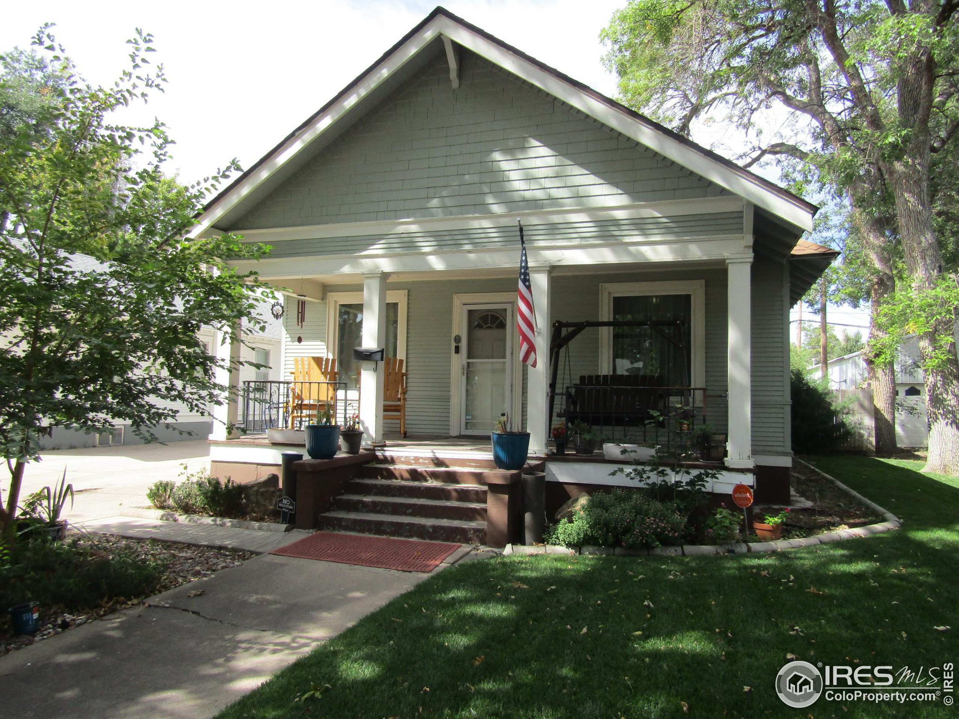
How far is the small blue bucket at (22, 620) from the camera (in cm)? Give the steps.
Edges: (24, 603), (24, 634)
Physical span ≈ 20.1 cm
Apparent span = 634 − 603 = 31 px
Focal length ≈ 590 px
Distance = focal length × physical span ÷ apparent span = 590 × 20.1 ÷ 31 = 382.5 cm
